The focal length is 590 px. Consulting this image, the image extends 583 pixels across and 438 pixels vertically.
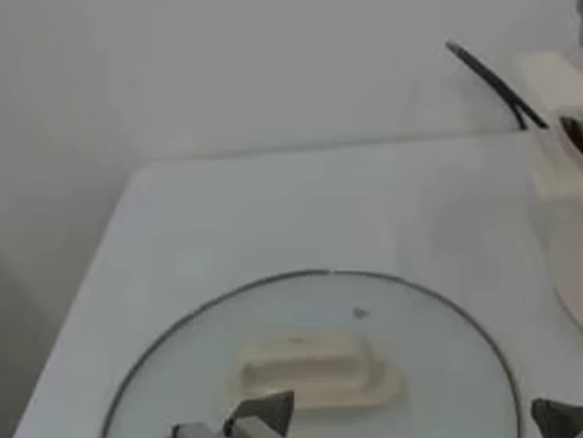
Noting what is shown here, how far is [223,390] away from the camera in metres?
0.419

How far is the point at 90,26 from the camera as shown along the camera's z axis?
0.620 meters

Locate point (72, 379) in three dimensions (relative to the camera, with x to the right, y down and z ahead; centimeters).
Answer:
(-15.9, 11.9, 45.5)

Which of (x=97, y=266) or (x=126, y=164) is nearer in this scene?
(x=97, y=266)

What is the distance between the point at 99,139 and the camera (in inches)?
26.98

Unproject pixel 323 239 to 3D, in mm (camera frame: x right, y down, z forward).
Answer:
(32, 20, 552)

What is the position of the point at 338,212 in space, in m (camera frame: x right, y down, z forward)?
(0.047, -0.006, 0.582)

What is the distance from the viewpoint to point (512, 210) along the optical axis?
1.817 feet

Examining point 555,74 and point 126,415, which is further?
point 126,415

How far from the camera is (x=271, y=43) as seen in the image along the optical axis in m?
0.624

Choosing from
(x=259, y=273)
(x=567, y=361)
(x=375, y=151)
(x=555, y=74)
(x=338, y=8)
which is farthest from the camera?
(x=375, y=151)

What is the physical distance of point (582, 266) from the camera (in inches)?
15.52

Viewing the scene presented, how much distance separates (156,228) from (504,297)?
33.4cm

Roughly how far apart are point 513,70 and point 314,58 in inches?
8.46

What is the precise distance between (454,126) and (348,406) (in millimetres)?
392

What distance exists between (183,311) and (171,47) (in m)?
0.282

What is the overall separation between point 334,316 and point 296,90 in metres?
0.285

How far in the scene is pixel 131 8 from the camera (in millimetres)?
609

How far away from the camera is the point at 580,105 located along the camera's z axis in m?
0.321

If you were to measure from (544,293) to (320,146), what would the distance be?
32.0cm

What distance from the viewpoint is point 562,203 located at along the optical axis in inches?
14.12

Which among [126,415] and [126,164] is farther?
[126,164]

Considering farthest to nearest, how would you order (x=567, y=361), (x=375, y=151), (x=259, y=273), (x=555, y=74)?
(x=375, y=151) > (x=259, y=273) > (x=567, y=361) > (x=555, y=74)
